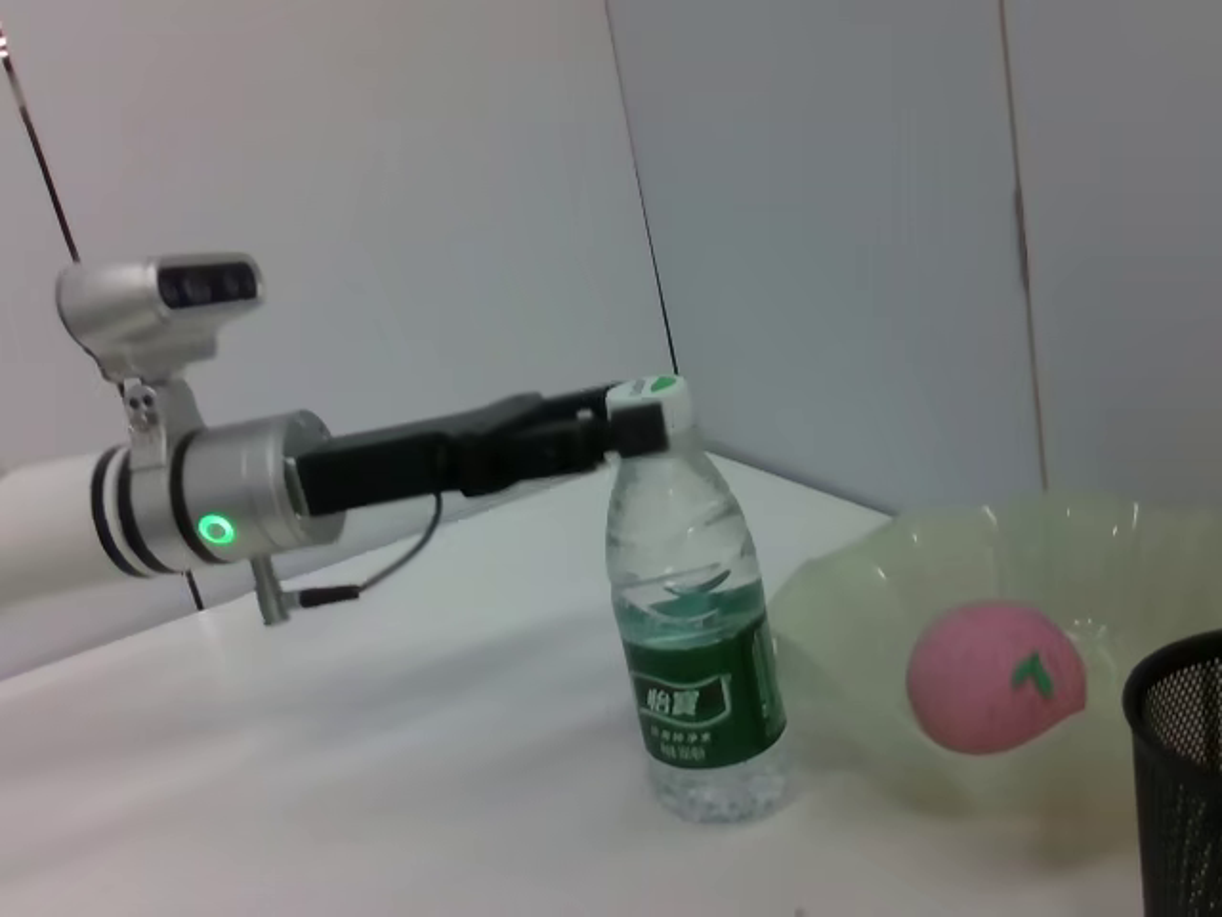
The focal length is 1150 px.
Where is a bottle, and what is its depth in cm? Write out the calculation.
Position in the image: (695, 631)
Edge pixels: (645, 380), (733, 820)
Size in the image = sqrt((733 - 645)**2 + (820 - 380)**2) = 449 px
Actual size ~ 18.0 cm
Depth = focal length * actual size / size in the image = 1150 * 18.0 / 449 = 46.1 cm
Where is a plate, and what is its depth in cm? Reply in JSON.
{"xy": [860, 595], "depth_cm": 54.2}
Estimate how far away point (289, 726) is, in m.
0.62
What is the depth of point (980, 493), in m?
0.64
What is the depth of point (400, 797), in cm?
53.1
